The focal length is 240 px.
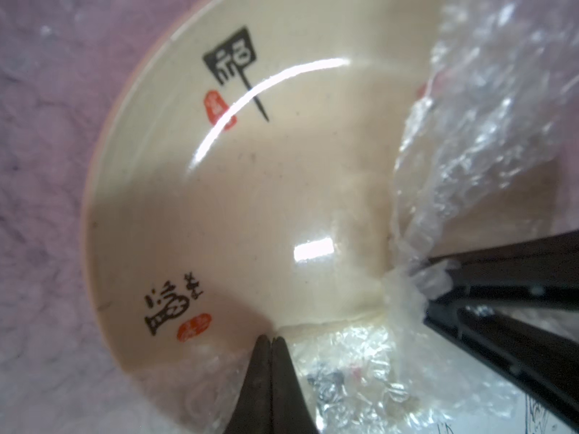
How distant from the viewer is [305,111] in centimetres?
7.4

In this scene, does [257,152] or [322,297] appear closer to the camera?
[257,152]

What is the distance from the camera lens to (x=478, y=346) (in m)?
0.087

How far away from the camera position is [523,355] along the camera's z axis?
7.7 cm

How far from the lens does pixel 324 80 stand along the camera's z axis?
7.2 cm

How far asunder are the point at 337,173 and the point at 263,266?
39 millimetres

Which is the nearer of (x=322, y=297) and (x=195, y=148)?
(x=195, y=148)

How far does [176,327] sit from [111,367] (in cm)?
3.6

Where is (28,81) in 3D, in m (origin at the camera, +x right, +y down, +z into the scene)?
(-0.074, -0.036, 0.063)

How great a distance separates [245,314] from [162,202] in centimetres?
4.6

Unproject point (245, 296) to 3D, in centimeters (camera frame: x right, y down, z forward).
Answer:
(-1.6, 2.6, 8.5)

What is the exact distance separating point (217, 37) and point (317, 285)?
8.0 centimetres

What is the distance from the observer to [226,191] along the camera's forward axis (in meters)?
0.075

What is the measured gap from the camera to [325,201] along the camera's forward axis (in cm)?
8.6

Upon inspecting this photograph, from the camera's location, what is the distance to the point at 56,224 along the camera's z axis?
0.072 m

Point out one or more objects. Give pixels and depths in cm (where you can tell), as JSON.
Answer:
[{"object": "plate", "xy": [237, 180], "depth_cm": 7.5}, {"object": "wrap", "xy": [493, 112]}]

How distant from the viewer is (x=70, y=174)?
0.232ft
